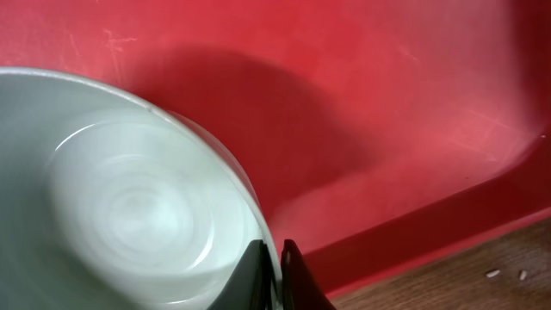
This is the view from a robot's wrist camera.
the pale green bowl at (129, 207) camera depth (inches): 4
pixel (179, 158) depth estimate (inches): 4
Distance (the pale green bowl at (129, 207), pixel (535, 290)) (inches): 8
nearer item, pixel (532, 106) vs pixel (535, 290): pixel (532, 106)
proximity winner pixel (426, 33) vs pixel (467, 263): pixel (426, 33)
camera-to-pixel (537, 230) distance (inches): 5
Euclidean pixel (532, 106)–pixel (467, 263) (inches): 3
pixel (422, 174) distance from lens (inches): 5
